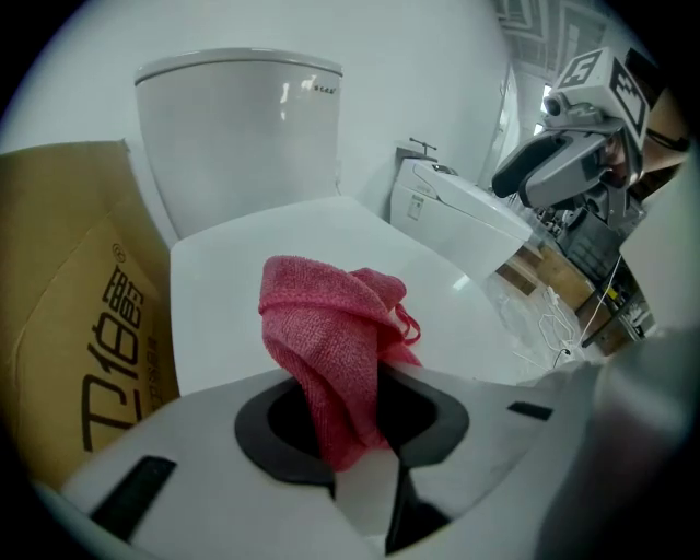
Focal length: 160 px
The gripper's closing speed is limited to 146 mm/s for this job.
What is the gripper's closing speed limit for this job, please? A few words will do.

146 mm/s

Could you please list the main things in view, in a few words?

Toilets, a cloth, cardboard boxes, grippers

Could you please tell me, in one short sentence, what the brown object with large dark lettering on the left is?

It is a cardboard box.

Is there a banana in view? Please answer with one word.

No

Can you measure the cloth at pixel (x=328, y=339) to the surface at (x=200, y=230)?

My estimate is 33 centimetres.

